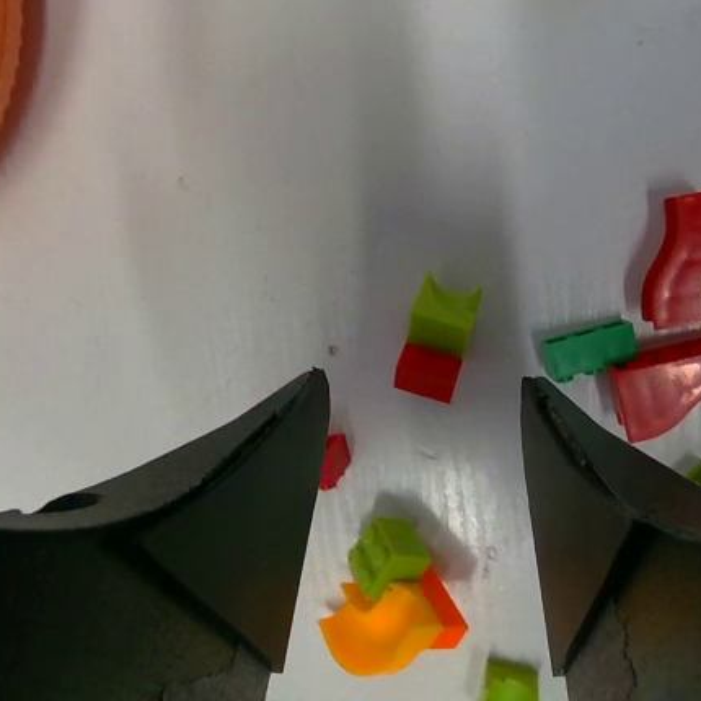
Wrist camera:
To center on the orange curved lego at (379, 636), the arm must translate left.
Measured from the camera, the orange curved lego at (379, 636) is 17 centimetres away.
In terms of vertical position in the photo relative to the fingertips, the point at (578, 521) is further down.
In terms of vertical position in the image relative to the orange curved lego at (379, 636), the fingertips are further up.
